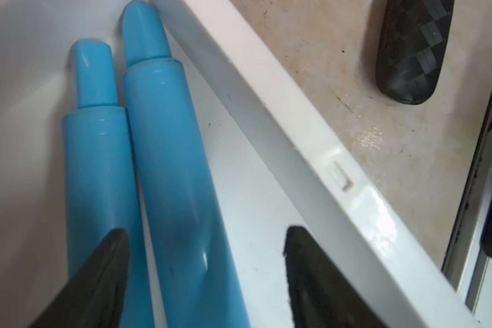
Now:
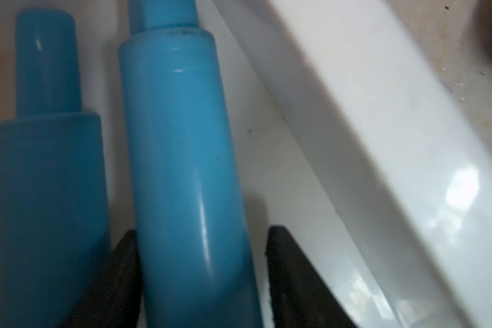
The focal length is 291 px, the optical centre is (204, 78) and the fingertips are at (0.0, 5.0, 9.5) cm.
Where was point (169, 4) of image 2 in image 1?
[153, 44]
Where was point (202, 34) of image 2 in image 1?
[175, 61]
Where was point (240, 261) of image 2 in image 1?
[213, 205]
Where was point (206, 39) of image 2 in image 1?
[177, 64]
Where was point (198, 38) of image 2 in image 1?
[172, 64]
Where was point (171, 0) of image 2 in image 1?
[154, 42]
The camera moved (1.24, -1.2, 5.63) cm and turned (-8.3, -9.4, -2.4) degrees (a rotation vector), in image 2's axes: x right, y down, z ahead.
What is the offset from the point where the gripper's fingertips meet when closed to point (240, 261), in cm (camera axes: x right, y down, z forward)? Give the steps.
Same point in image 1: (213, 205)
Lens distortion: small
Corrected for the turn = (213, 205) rotated by (8.3, 9.4, 2.4) degrees = (256, 160)
Disparity in y = 160 - 261 = -101 px
Pixels from centre = 160 - 78 = 82 px
Depth = (focal length * move down - pixels from centre * move ahead) / disparity = (291 * (-1.2) - 82 * 5.63) / (-101) = (-349.2 - 461.66) / (-101) = -810.86 / (-101) = 8.0 cm
Right of the camera ≈ 1.0 cm
Down from the camera ≈ 4.7 cm
From the fingertips = (right, down, depth) - fingertips = (1.0, 4.7, 8.0) - (0.0, 5.0, 9.5) = (1.0, -0.3, -1.5) cm
Would the fingertips close on that exact spot? yes
